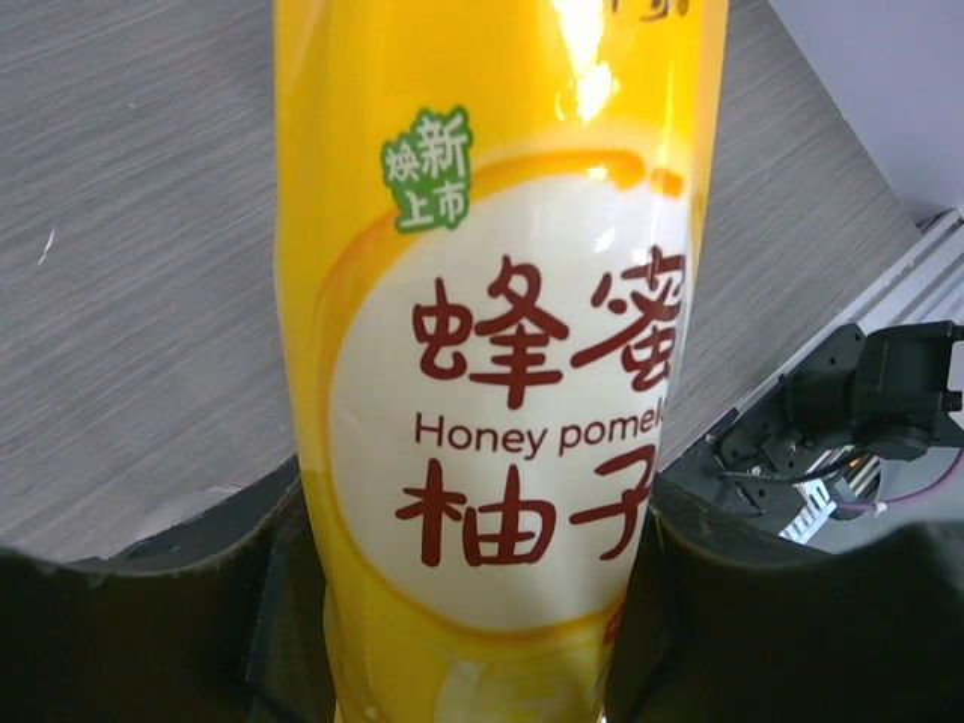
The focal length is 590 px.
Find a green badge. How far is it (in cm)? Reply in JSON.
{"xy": [427, 172], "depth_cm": 6.2}
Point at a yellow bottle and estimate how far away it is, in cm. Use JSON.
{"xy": [493, 161], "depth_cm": 6.1}
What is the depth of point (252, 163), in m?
0.418
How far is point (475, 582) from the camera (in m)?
0.078
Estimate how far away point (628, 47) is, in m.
0.061
